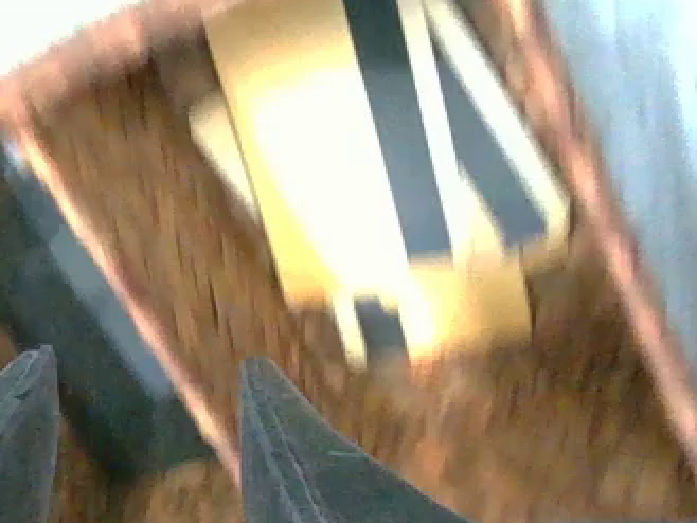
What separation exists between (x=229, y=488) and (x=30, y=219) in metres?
0.11

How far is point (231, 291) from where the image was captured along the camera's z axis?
246 mm

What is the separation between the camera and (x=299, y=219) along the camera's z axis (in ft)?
0.86

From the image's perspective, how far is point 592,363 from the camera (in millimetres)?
280

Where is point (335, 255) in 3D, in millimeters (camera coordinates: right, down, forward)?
(-5, -2, 267)

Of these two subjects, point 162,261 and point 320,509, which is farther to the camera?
point 162,261

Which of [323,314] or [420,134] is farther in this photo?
[323,314]

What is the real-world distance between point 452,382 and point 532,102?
89 mm

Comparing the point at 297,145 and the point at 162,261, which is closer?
the point at 162,261

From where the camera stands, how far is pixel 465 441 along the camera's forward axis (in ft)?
0.91

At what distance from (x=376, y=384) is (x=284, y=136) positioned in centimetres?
8.7

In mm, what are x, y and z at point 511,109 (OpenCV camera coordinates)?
(40, -39, 246)

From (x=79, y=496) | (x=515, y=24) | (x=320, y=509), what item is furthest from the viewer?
(x=79, y=496)

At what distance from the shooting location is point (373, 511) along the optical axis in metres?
0.09

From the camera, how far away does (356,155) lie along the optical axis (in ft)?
0.83

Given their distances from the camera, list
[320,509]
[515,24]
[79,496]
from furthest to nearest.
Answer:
[79,496] → [515,24] → [320,509]

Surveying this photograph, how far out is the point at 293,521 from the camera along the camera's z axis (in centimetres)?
8.1

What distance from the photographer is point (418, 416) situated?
0.964 feet

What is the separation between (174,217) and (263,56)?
0.160 feet

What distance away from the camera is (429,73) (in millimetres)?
241

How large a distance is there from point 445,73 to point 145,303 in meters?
0.10

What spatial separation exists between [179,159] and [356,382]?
94mm

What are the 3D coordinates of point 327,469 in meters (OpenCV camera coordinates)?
(-0.003, 0.021, 0.096)
